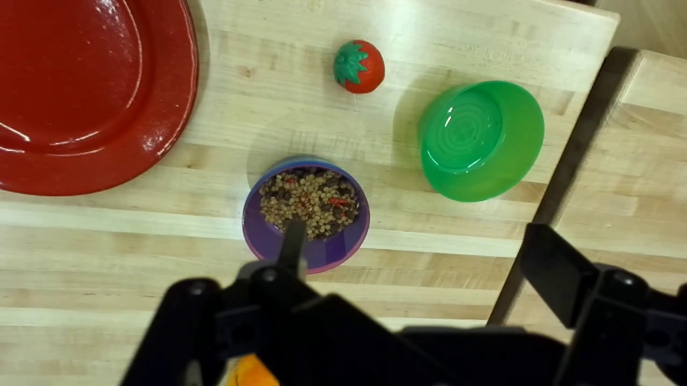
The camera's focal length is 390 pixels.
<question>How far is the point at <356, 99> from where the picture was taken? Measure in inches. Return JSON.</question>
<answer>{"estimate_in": 15}</answer>
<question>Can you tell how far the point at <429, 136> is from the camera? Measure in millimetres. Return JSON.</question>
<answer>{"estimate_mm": 394}</answer>
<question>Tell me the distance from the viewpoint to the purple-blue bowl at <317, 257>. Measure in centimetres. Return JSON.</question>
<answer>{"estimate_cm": 40}</answer>
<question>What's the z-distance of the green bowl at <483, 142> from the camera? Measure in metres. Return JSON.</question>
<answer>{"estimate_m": 0.41}</answer>
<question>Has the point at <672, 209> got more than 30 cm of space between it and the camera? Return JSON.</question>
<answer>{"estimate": true}</answer>
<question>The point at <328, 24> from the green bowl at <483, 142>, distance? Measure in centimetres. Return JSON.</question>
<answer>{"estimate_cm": 20}</answer>
